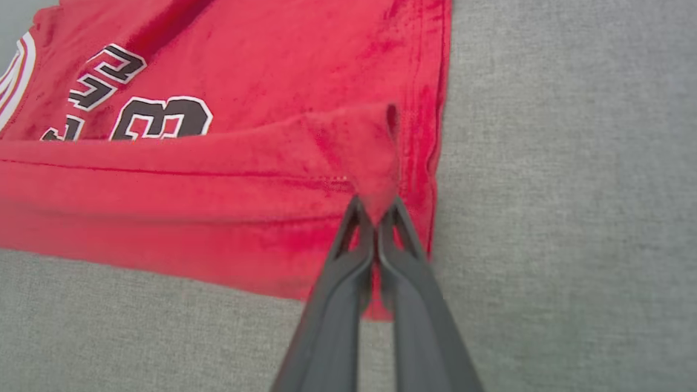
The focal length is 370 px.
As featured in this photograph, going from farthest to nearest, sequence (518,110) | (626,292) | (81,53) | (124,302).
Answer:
1. (81,53)
2. (124,302)
3. (518,110)
4. (626,292)

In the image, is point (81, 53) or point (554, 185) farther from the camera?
point (81, 53)

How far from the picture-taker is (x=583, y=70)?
17.3cm

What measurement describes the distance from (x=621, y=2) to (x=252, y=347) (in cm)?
26.6

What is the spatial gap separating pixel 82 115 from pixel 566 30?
31.2 centimetres

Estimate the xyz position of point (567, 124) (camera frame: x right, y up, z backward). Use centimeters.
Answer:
(10.5, 3.4, -16.6)

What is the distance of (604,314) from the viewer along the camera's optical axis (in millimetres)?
140

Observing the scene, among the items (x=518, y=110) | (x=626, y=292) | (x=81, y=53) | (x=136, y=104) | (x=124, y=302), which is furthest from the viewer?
(x=81, y=53)

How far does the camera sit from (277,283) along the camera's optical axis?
0.180 m

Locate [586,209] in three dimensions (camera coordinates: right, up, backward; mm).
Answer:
(104, -6, -152)

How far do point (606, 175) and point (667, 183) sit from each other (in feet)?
0.080

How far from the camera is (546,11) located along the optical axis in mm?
192

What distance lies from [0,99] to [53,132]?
10.4cm

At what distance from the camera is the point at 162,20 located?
26.9 cm

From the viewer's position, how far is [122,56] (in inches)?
10.43

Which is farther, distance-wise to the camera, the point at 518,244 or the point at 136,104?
the point at 136,104

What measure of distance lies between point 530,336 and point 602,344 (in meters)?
0.027

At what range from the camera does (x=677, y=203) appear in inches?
5.61

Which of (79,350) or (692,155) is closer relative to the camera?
(692,155)

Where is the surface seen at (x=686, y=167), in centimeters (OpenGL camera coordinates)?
(14.7, 1.2, -14.5)

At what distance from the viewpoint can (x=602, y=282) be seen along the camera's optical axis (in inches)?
5.63

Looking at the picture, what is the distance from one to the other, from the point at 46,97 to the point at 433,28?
1.006ft

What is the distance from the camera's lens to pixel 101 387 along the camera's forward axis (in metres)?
0.204
